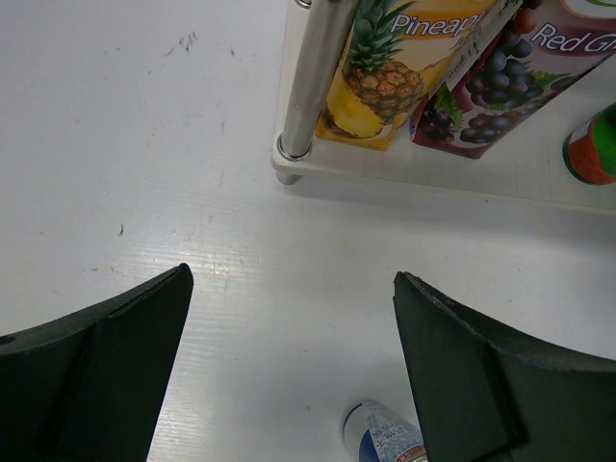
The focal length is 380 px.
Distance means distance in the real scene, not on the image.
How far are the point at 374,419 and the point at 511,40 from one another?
0.923 ft

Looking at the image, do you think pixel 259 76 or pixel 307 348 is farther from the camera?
pixel 259 76

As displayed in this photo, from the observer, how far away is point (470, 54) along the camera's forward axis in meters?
0.248

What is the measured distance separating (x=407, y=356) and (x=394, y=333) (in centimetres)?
25.4

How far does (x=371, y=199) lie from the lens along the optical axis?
15.62 inches

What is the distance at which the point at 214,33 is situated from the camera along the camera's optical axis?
41.0 cm

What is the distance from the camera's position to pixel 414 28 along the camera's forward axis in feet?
0.627

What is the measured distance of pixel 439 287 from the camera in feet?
1.272

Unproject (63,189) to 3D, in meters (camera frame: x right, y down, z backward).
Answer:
(-0.232, -0.042, -0.355)

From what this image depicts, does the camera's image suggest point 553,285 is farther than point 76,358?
Yes

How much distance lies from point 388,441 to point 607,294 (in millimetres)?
331

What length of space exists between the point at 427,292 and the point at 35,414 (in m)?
0.101

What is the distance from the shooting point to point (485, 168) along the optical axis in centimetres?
35.1

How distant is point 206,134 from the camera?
0.386m

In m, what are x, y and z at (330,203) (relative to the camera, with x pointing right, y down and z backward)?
(0.025, -0.031, -0.390)

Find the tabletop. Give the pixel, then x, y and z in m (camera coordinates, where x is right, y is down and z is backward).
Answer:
(144, 144), at (-0.161, -0.089, -0.375)

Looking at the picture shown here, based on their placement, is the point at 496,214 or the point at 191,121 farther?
the point at 496,214

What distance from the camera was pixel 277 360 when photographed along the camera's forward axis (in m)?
0.352
